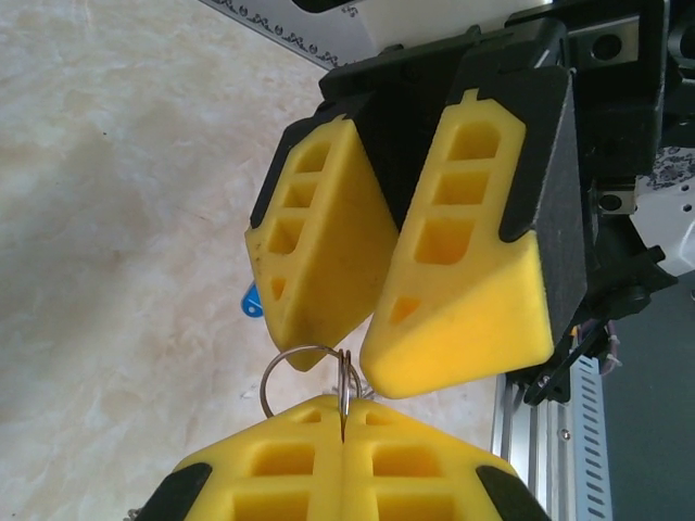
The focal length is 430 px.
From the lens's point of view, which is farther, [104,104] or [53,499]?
[104,104]

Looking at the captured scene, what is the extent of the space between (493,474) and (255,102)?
50.4cm

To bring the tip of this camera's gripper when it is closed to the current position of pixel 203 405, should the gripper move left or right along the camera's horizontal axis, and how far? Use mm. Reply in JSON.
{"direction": "left", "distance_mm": 101}

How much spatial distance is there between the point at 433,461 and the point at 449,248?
4.0 centimetres

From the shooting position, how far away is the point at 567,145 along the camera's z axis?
0.083 metres

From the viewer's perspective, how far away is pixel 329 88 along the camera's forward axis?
134mm

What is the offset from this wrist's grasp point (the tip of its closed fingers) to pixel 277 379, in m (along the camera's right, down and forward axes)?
(-0.051, 0.058, 0.247)

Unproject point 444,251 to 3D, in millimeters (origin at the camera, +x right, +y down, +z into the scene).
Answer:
(21, -3, 87)

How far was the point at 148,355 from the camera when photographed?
316 mm

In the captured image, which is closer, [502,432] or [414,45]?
[414,45]

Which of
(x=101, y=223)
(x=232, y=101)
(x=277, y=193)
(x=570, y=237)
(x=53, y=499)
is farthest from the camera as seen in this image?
(x=232, y=101)

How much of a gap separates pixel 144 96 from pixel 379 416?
0.468 m

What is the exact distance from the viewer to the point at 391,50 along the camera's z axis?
131mm

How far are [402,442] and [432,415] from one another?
1.067 ft

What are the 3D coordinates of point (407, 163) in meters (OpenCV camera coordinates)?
(0.022, -0.032, 0.137)

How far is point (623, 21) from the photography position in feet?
0.317

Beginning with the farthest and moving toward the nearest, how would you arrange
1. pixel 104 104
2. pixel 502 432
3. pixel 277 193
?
pixel 104 104, pixel 502 432, pixel 277 193

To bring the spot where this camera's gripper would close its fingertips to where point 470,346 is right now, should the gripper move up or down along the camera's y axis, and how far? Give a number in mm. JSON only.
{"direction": "up", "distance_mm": 18}

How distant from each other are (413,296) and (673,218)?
1.196ft

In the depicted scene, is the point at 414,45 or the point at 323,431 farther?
the point at 414,45

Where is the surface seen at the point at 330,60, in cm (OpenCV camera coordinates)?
(-1.5, -31.9, 66.6)

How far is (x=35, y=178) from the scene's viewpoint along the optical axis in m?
0.355

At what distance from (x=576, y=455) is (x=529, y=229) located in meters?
0.426

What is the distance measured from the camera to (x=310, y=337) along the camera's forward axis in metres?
0.104

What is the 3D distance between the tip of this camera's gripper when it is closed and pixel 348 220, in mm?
50

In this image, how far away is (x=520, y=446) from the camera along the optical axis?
38.8 cm

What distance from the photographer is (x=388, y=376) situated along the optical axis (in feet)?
0.266
